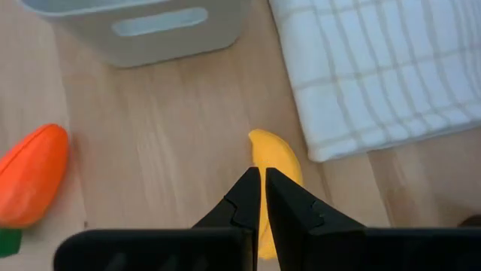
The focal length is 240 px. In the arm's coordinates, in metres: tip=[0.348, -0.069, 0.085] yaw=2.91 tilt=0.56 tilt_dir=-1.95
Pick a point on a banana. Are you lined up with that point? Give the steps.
Banana: at (277, 159)
Where the gripper would land: (245, 184)
Error right in the picture ≈ 0.021 m
Error up in the picture ≈ 0.016 m
Picture right, in the arm's axes = (cos(yaw), sin(yaw)) = (cos(2.91), sin(2.91)) = (-0.973, 0.230)
Picture up, in the arm's axes = (-sin(yaw), cos(yaw)) = (-0.230, -0.973)
Move = error right * picture right + error up * picture up = 0.021 * (-0.973, 0.230) + 0.016 * (-0.230, -0.973) = (-0.024, -0.011) m
Target = tip + move = (0.348, -0.069) + (-0.024, -0.011) = (0.324, -0.080) m
Distance to move = sqrt((-0.024)^2 + (-0.011)^2) = 0.026 m
Lined up (within 0.02 m)? 0.026 >= 0.02, so no
